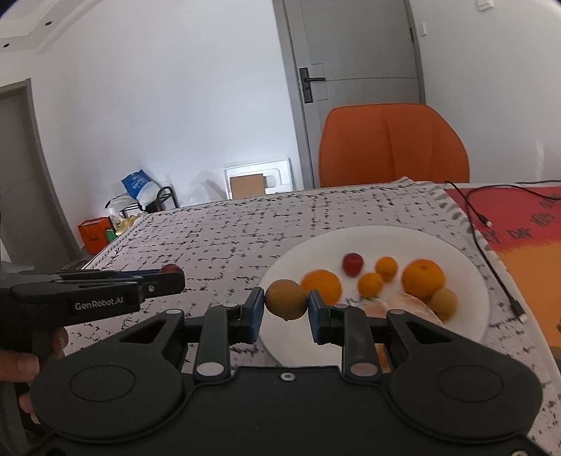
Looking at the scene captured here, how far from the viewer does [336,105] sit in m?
1.50

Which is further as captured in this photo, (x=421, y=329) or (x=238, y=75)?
(x=238, y=75)

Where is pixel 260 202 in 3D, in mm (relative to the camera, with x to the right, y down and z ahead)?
(-55, -57, 519)

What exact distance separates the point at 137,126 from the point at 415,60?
80.77 inches

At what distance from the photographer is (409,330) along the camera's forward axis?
0.236 ft

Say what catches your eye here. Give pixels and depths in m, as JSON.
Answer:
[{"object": "brown kiwi", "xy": [286, 299], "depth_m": 0.121}]

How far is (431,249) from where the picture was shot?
0.24 metres

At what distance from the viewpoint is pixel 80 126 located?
1.65 m

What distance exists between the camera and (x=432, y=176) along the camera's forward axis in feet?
2.27

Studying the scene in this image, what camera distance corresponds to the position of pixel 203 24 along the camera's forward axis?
1282mm

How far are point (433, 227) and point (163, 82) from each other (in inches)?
75.55

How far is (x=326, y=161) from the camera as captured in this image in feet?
2.22

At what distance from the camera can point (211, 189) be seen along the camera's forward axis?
175.0 cm

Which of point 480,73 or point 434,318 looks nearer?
point 434,318

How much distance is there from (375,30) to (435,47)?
41.7 centimetres

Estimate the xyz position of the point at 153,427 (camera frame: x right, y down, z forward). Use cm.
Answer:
(-2.6, 3.7, 3.4)

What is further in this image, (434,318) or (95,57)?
(95,57)

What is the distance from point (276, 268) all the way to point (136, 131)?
2020 mm
